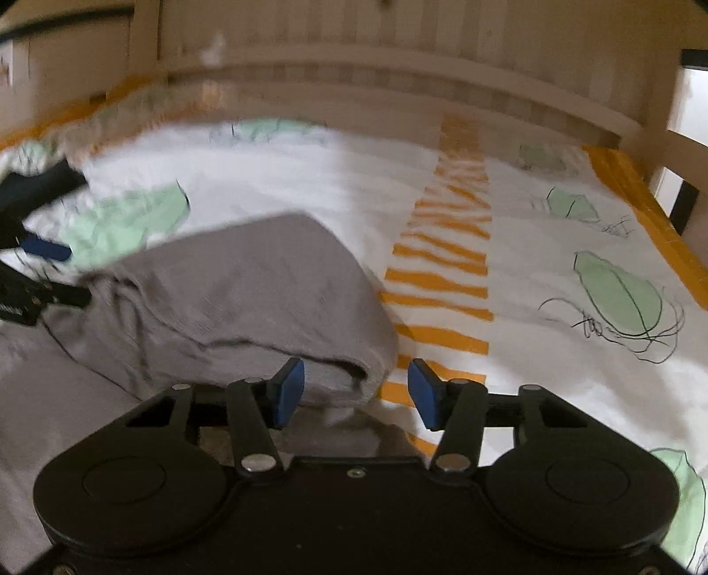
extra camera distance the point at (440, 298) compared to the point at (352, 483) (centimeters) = 22.7
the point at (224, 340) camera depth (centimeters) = 20.6
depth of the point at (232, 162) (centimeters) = 51.7
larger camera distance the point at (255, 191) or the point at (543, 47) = point at (543, 47)
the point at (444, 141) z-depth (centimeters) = 68.7
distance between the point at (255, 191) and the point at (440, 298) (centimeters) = 31.4
